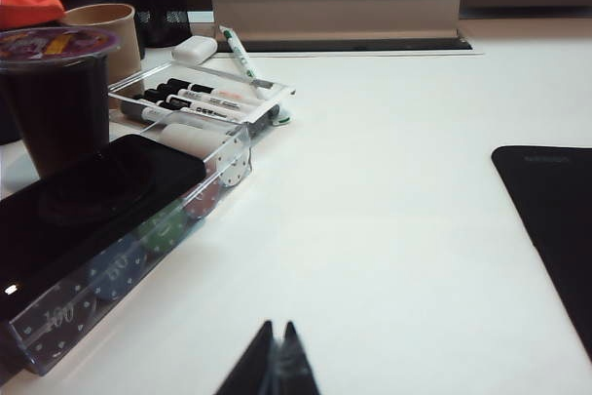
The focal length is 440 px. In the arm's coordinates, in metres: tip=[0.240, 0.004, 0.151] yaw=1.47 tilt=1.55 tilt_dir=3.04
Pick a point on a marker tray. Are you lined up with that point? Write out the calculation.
Marker tray: at (200, 102)
Where the gripper would land, going straight down: below the picture
Offset right in the picture ≈ -0.114 m
Offset up in the picture ≈ 0.334 m
Picture right, in the arm's axes = (cos(yaw), sin(yaw)) = (cos(1.47), sin(1.47)) = (0.101, 0.995)
Picture up, in the arm's axes = (-sin(yaw), cos(yaw)) = (-0.995, 0.101)
Move = offset right · picture right + offset up · picture up = -0.114 · (0.101, 0.995) + 0.334 · (-0.995, 0.101) = (-0.344, -0.080) m
Goal = tip + move = (0.240, 0.004) + (-0.344, -0.080) = (-0.104, -0.076) m
Length of the move = √((-0.344)² + (-0.080)²) = 0.353 m
Lined up (within 0.02 m)? 0.353 ≥ 0.02, so no
